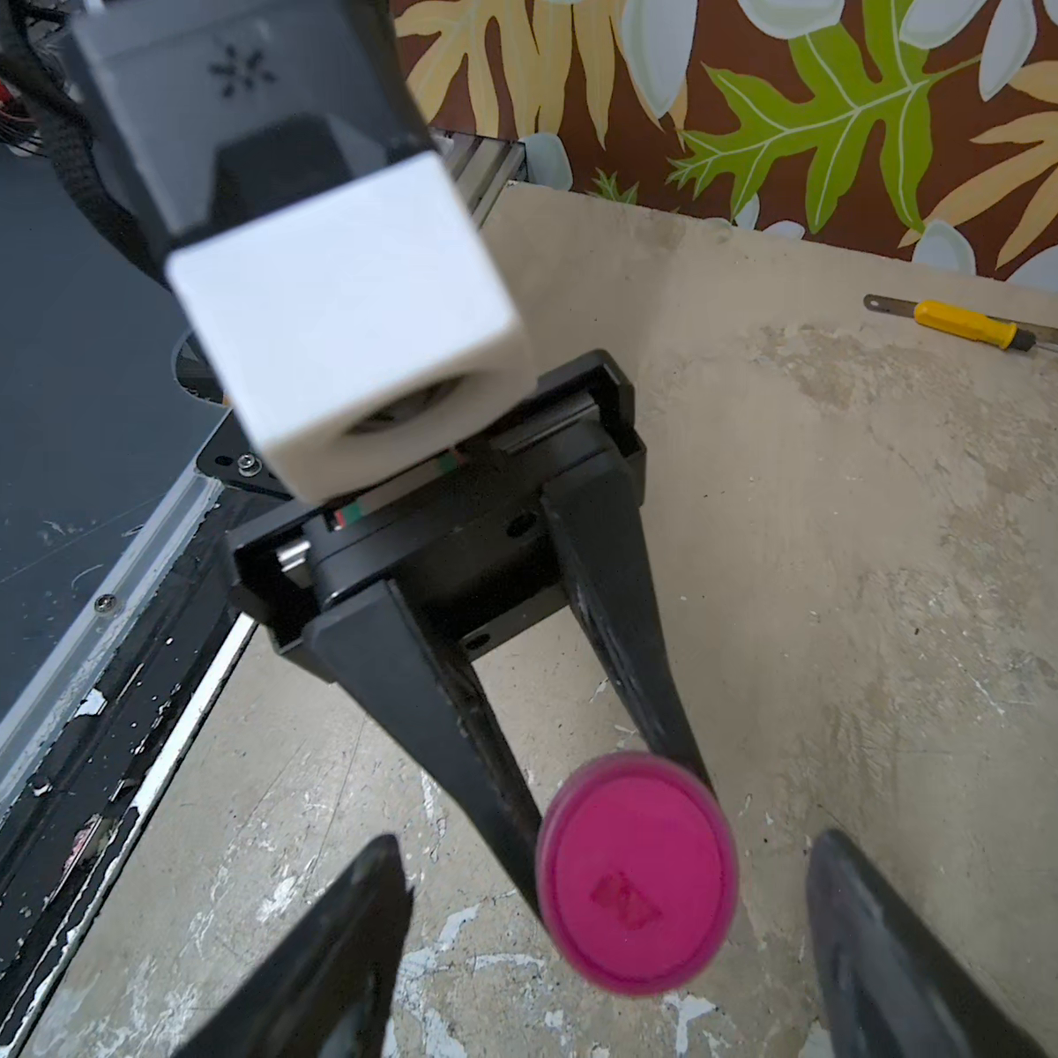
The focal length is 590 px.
Compared to 0.07 m, is the lid wider? (Y/N)

N

